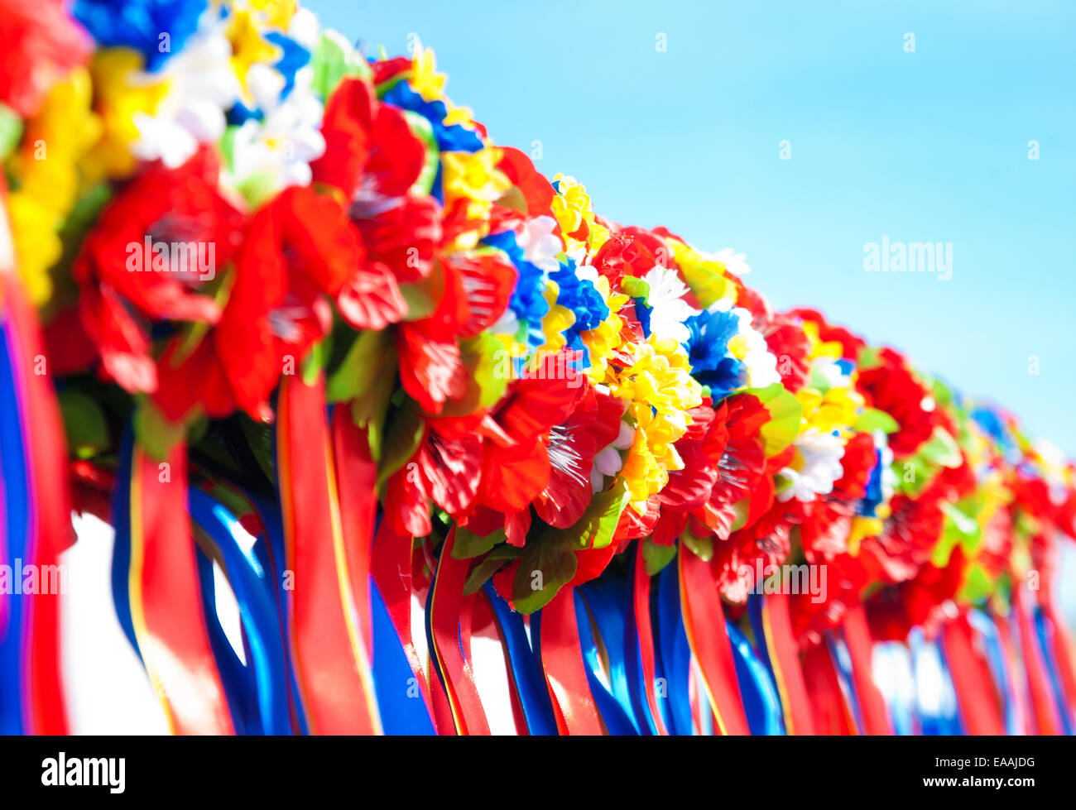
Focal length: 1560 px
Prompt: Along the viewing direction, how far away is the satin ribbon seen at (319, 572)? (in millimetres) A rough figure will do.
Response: Approximately 538 mm.

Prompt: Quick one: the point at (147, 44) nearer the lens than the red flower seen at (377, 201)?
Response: Yep.

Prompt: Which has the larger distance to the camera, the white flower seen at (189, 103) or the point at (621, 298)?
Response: The point at (621, 298).

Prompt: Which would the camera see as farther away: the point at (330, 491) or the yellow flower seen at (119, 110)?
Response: The point at (330, 491).

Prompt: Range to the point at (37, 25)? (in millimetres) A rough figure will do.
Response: Approximately 421 mm.

